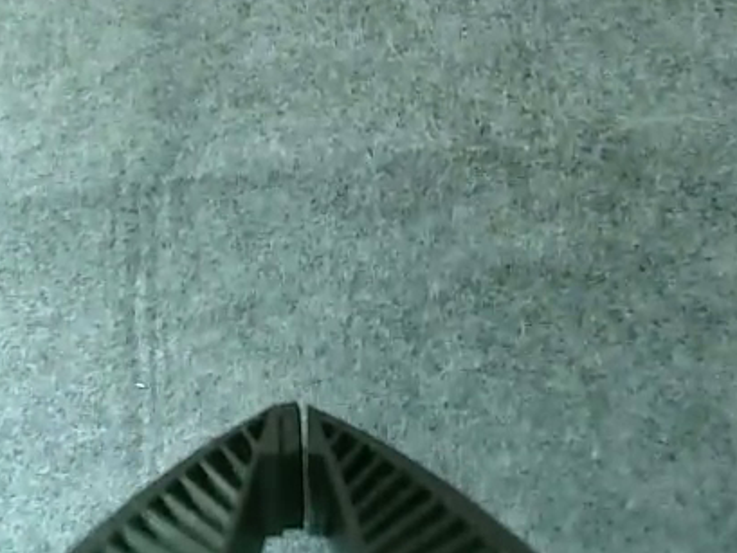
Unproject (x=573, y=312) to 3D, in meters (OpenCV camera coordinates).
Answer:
(0.069, 0.012, 0.273)

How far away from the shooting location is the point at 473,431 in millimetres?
270

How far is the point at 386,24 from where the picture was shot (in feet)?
0.994

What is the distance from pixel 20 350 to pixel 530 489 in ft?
0.612

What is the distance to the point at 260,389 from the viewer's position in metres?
0.281

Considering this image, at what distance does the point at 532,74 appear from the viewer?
29.2 cm

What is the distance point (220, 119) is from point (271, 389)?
10.2cm

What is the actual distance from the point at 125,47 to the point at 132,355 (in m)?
0.119

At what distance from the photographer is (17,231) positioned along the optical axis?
0.302 m

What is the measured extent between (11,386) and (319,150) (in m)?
0.141

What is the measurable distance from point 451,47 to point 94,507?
206 mm

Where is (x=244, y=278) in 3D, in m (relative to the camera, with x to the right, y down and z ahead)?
(-0.044, 0.001, 0.289)

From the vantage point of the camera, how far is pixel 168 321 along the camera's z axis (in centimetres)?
28.9

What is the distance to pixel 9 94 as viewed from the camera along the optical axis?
314 millimetres

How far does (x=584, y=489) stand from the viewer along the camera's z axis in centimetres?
26.2

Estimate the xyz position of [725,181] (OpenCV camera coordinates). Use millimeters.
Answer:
(119, -32, 276)

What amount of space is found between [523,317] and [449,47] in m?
0.102

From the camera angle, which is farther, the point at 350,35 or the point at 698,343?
the point at 350,35

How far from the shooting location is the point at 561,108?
0.945ft
